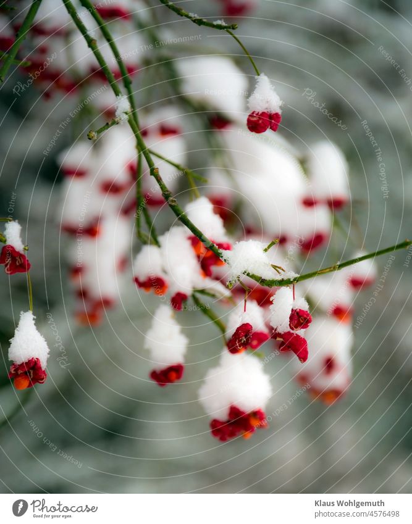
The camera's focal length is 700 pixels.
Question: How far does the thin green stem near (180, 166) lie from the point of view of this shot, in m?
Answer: Looks like 0.188 m.

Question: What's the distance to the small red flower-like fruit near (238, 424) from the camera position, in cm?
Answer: Roughly 18.7 cm.

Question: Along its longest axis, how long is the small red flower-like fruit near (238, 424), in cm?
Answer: It's about 1.5 cm long.

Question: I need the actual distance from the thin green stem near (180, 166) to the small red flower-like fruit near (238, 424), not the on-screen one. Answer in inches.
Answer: Looks like 2.8 in.

